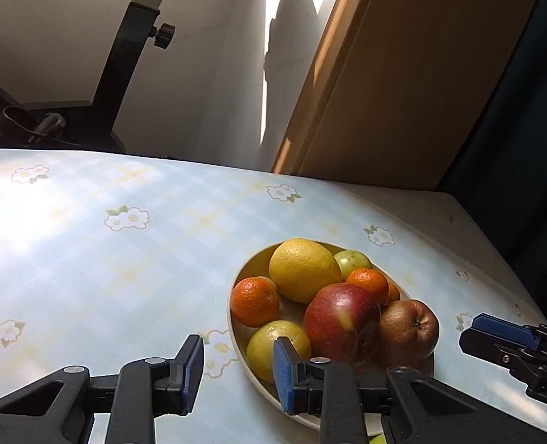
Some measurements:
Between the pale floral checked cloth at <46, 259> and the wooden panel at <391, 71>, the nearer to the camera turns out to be the pale floral checked cloth.
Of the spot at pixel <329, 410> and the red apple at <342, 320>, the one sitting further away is the red apple at <342, 320>.
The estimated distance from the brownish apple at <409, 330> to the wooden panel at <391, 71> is 361mm.
